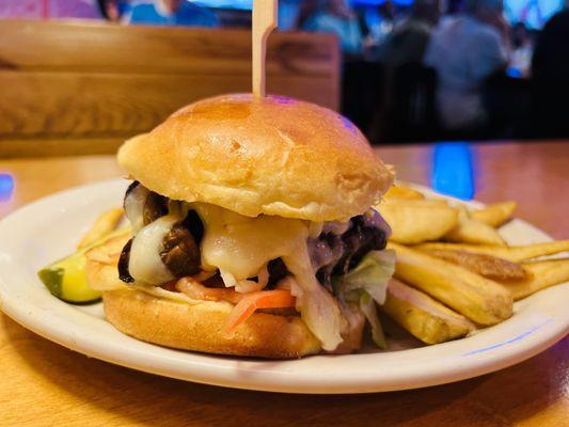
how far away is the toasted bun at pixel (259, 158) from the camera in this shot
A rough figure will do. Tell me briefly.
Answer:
The camera is 380 millimeters from the toasted bun at pixel (259, 158).
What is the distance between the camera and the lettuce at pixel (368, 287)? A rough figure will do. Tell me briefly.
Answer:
Roughly 420 millimeters.
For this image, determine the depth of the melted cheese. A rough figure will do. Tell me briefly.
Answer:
It's about 384 millimeters away.
